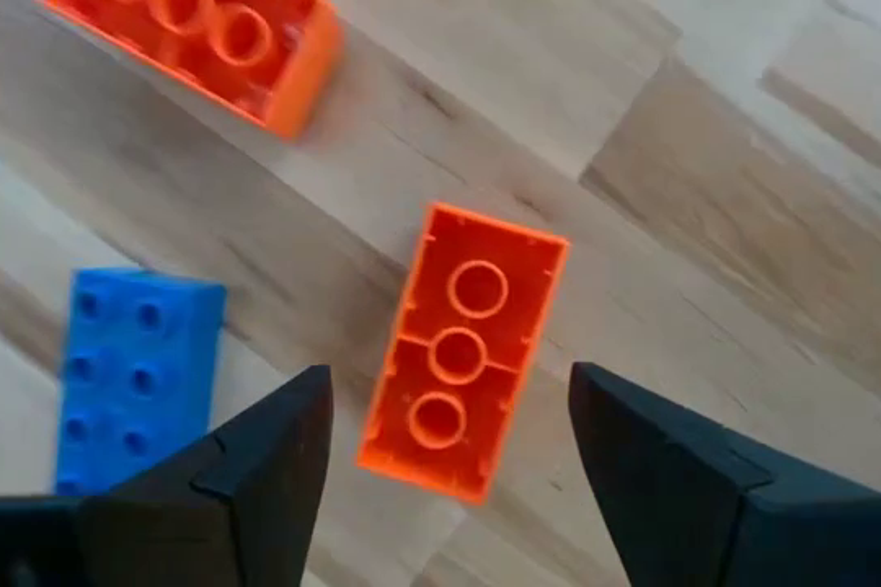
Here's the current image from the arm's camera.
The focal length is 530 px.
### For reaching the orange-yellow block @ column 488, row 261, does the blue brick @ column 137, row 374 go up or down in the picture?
up

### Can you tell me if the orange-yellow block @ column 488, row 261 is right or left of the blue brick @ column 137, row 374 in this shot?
right

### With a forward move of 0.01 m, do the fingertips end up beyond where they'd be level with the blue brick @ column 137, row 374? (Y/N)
N

